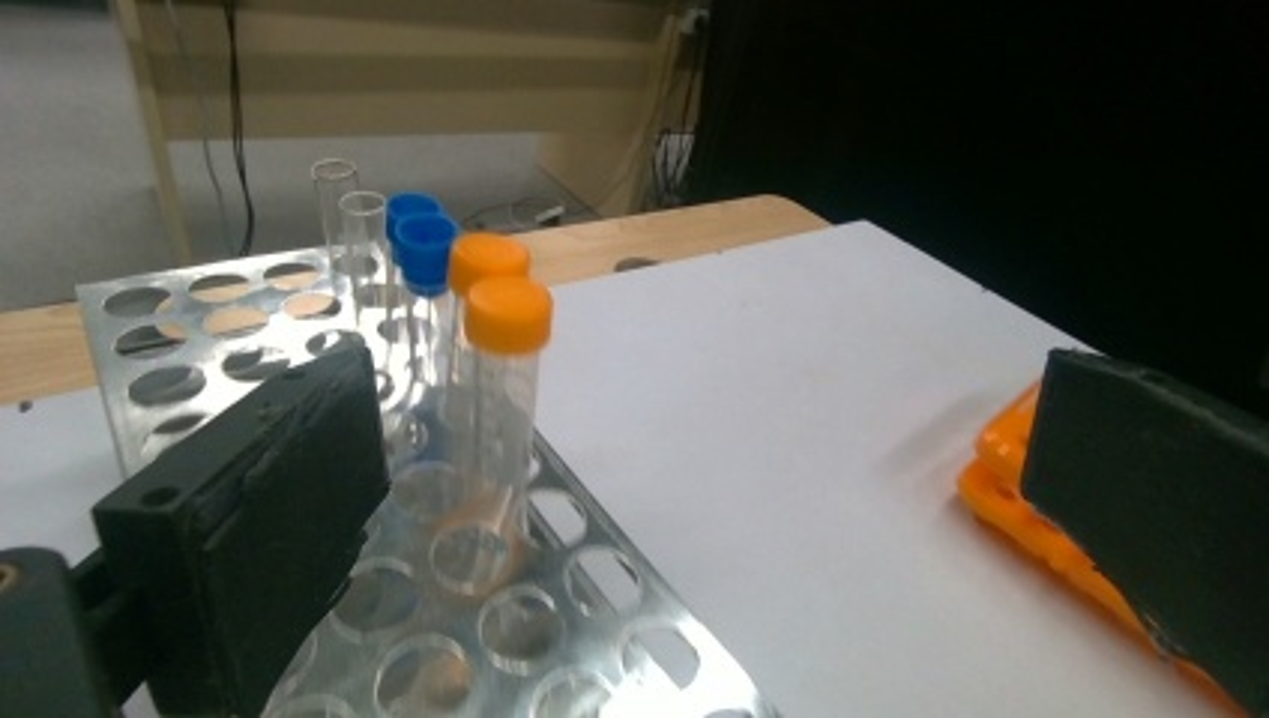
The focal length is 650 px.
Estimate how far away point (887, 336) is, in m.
0.439
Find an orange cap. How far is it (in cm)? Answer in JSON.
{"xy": [510, 300], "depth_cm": 15.3}
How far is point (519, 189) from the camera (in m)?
2.137
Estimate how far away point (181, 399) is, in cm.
18.2
